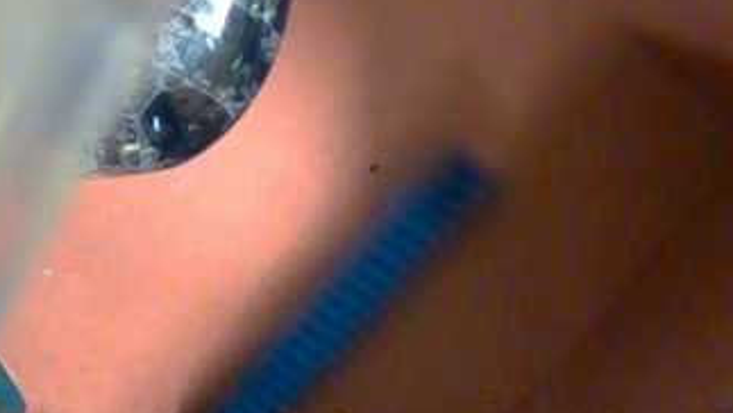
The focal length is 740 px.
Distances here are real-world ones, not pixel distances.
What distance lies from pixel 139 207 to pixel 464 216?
0.078 metres

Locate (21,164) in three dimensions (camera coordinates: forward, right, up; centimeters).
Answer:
(16.4, -8.0, 1.0)

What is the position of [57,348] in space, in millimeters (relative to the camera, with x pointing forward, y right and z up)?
(175, -78, -35)

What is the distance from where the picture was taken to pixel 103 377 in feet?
0.582

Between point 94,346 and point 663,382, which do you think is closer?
point 663,382

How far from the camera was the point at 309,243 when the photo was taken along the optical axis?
0.587ft

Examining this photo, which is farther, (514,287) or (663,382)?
(514,287)

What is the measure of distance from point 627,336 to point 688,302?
0.016 m

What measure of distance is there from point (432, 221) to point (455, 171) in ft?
0.042

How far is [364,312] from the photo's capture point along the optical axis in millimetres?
183

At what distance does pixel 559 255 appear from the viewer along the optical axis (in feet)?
0.610

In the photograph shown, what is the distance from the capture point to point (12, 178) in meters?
0.165

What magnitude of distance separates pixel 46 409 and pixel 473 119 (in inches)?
5.03

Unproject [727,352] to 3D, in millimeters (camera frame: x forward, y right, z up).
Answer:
(146, 67, -28)

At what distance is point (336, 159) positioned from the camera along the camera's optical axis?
176 millimetres

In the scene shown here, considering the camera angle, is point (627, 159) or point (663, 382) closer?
point (663, 382)

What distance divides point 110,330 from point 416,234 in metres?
0.079

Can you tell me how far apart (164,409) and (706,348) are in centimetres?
12.4

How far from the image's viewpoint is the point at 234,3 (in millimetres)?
77

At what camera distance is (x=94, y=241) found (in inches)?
6.80

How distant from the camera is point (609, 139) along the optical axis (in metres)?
0.182
